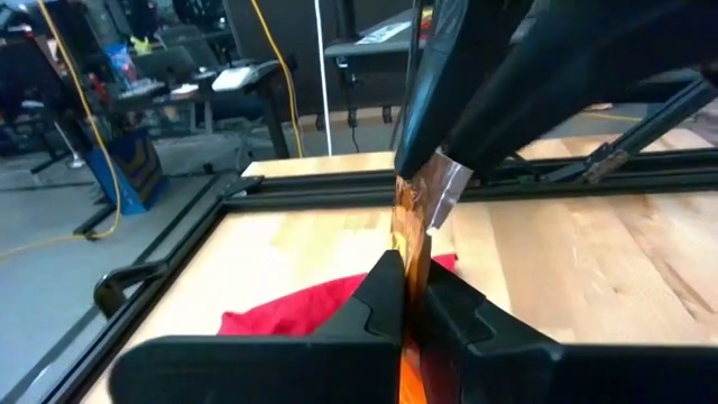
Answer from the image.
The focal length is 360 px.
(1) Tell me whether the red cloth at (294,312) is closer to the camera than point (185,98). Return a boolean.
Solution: True
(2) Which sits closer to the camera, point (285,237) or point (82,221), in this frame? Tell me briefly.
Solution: Point (285,237) is closer to the camera.
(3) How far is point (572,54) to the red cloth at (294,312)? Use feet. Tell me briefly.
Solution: I get 1 foot.
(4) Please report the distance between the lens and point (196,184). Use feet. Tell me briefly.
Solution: Estimated at 10 feet.
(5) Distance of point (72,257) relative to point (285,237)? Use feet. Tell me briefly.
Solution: It comes to 8 feet.
